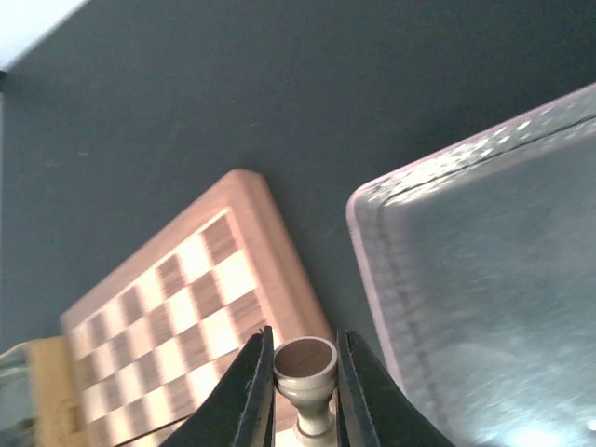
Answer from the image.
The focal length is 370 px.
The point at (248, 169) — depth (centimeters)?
~28.5 centimeters.
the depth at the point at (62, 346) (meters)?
~0.380 meters.
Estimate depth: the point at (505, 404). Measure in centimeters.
~18.1 centimeters.
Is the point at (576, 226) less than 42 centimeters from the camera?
Yes.
